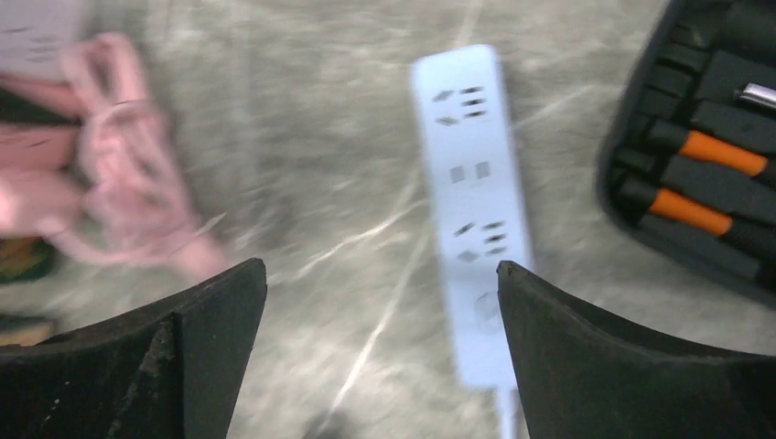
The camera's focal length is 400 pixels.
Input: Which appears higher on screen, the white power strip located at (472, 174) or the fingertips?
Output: the white power strip located at (472, 174)
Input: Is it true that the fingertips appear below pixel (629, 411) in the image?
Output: no
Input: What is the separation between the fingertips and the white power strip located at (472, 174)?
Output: about 8.1 centimetres
